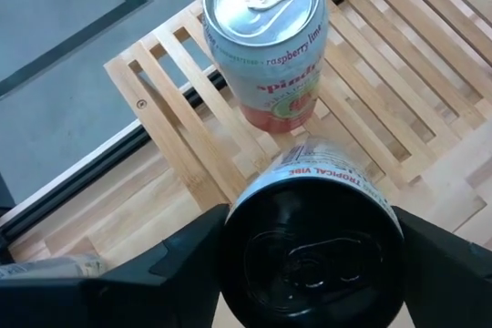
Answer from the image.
How should I move — left/right, up/down — so the gripper aims at the canned beverage seen at x=265, y=35? Answer: Jog 17 millimetres to the left and 66 millimetres up.
Report the distance the canned beverage seen at x=265, y=35 lies ahead of the fingertips along the gripper's heading. Answer: 49 millimetres in the pointing direction.
Find: distance between gripper tips and the can seen at x=310, y=256. Answer: 25 millimetres, roughly.
